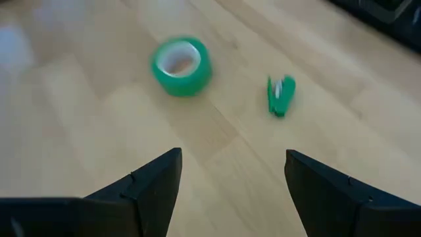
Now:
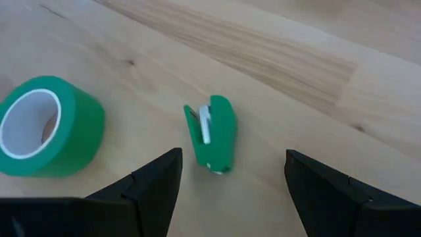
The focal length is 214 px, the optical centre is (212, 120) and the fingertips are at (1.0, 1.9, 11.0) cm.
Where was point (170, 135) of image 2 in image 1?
[250, 92]
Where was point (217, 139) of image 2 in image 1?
[283, 97]
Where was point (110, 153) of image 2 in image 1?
[210, 92]
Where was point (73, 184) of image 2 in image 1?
[184, 103]
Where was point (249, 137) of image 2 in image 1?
[299, 104]
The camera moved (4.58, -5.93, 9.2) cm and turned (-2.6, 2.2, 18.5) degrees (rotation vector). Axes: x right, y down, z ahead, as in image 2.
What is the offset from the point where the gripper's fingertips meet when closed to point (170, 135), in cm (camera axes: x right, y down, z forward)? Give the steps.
Same point in image 1: (250, 92)
Lens distortion: small
Without the rotation = (250, 92) rotated by (2.6, -2.2, -18.5) degrees = (230, 73)
Disparity in y = 73 − 135 = -62 px
Pixels from centre = 73 − 120 = -47 px
Depth = (focal length × move down − pixels from centre × move ahead) / disparity = (214 × (-5.93) − (-47) × 9.2) / (-62) = (-1269.02 − (-432.4)) / (-62) = -836.62 / (-62) = 13.5 cm
Right of the camera = (x − centre x) × depth / focal length = (170 − 212) × 13.5 / 214 = -2.6 cm
Down from the camera = (y − centre y) × depth / focal length = (135 − 120) × 13.5 / 214 = 0.9 cm
Offset = (right, down, depth) − fingertips = (-2.6, 0.9, 13.5) − (1.0, 1.9, 11.0) = (-3.6, -1.0, 2.5) cm
Would the fingertips close on that exact spot? no
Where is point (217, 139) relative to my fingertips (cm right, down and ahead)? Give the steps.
Same point in image 1: (283, 97)
Lens distortion: small
Without the rotation = (283, 97) rotated by (2.6, -2.2, -18.5) degrees = (262, 68)
Disparity in y = 68 − 139 = -71 px
Pixels from centre = 68 − 120 = -52 px
Depth = (focal length × move down − pixels from centre × move ahead) / disparity = (214 × (-5.93) − (-52) × 9.2) / (-71) = (-1269.02 − (-478.4)) / (-71) = -790.62 / (-71) = 11.1 cm
Right of the camera = (x − centre x) × depth / focal length = (217 − 212) × 11.1 / 214 = 0.3 cm
Down from the camera = (y − centre y) × depth / focal length = (139 − 120) × 11.1 / 214 = 1.0 cm
Offset = (right, down, depth) − fingertips = (0.3, 1.0, 11.1) − (1.0, 1.9, 11.0) = (-0.7, -0.9, 0.1) cm
Would the fingertips close on that exact spot? maybe
